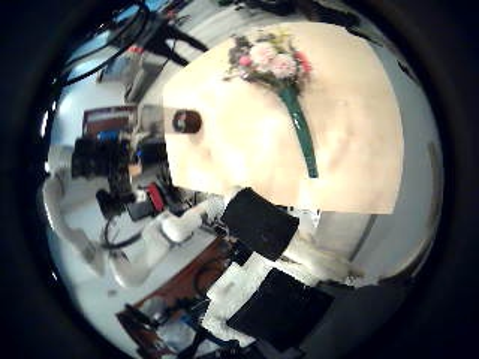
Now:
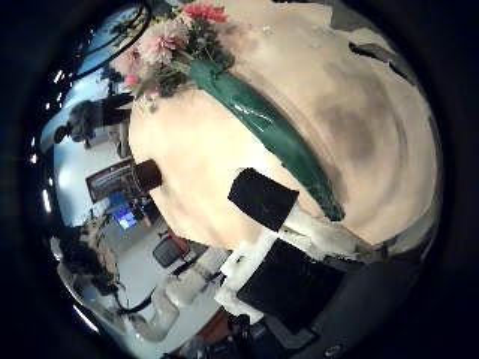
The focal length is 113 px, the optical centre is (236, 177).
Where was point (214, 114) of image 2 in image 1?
[275, 109]
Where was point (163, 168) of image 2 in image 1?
[206, 122]
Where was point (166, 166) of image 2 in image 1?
[210, 122]
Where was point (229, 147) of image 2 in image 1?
[275, 128]
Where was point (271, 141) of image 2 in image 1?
[301, 133]
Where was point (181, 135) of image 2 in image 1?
[245, 108]
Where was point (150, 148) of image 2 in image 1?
[199, 103]
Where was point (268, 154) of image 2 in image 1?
[293, 139]
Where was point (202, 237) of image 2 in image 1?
[213, 187]
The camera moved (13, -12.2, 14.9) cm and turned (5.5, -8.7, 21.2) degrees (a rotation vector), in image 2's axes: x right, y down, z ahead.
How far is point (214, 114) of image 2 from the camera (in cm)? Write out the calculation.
In image 1: (275, 109)
Lens distortion: too large to triangulate
Depth by eye ≈ 17.6 cm
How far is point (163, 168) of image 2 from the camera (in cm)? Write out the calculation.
In image 1: (206, 122)
Lens distortion: too large to triangulate
Depth by eye ≈ 35.5 cm
